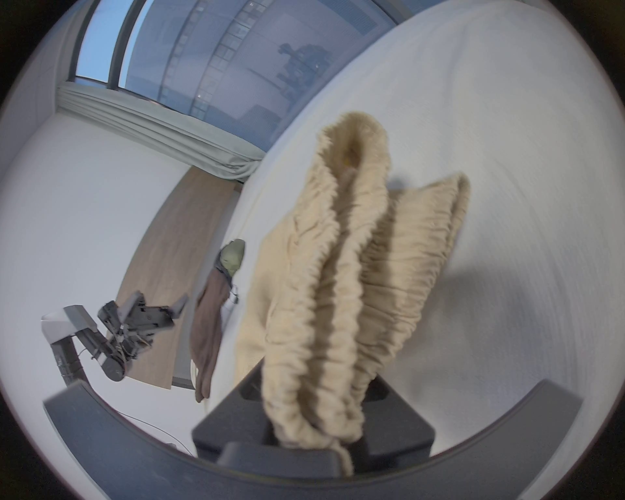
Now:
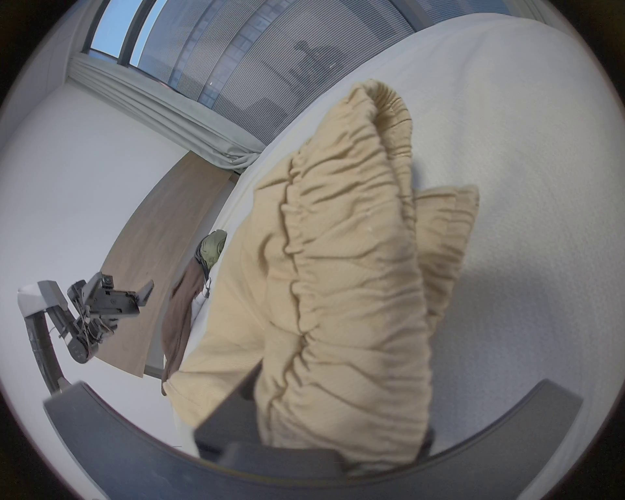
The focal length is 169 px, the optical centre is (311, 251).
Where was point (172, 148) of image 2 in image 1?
[174, 164]
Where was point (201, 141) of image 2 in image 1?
[202, 155]
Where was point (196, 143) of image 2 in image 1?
[197, 157]
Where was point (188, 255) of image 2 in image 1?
[206, 265]
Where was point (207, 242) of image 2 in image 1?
[227, 252]
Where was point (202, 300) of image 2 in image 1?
[232, 306]
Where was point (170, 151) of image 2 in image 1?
[173, 168]
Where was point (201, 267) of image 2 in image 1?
[224, 276]
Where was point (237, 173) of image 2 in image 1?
[241, 182]
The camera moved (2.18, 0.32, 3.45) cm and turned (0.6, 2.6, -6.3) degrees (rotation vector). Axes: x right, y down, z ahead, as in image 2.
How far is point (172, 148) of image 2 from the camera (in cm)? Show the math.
Match in image 1: (174, 164)
Lens distortion: too large to triangulate
Depth by eye ≈ 92.1 cm
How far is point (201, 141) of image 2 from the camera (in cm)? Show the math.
Match in image 1: (202, 155)
Lens distortion: too large to triangulate
Depth by eye ≈ 92.9 cm
